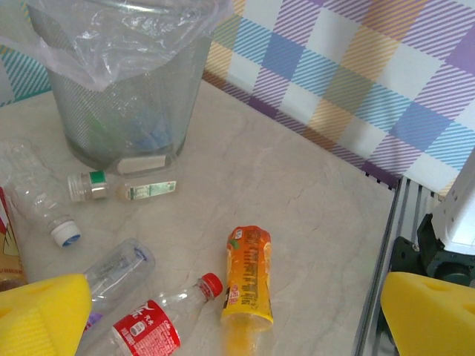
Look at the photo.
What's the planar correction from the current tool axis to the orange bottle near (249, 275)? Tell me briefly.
It's 19 mm right and 194 mm down.
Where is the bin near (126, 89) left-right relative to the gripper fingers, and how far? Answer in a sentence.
Measured left/right from the fingertips, the bin near (126, 89) sits 139 mm left.
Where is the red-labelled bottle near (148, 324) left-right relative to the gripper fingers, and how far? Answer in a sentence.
Measured left/right from the fingertips, the red-labelled bottle near (148, 324) sits 86 mm left.
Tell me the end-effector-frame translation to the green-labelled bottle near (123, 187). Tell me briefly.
Move 166 mm left, 133 mm down and 324 mm forward.
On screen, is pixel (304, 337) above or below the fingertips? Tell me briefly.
Pixel (304, 337) appears below the fingertips in the picture.
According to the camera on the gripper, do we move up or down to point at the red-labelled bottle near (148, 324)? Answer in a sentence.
Judging by the wrist camera, the tool tip reaches alignment with the red-labelled bottle near (148, 324) by moving down.
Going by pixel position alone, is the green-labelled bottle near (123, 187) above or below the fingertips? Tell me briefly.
In the frame, the green-labelled bottle near (123, 187) is above the fingertips.
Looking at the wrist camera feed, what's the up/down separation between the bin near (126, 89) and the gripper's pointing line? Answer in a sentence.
To bring the jaws onto the bin near (126, 89) vertically in the wrist view, the gripper should travel 12 mm up.
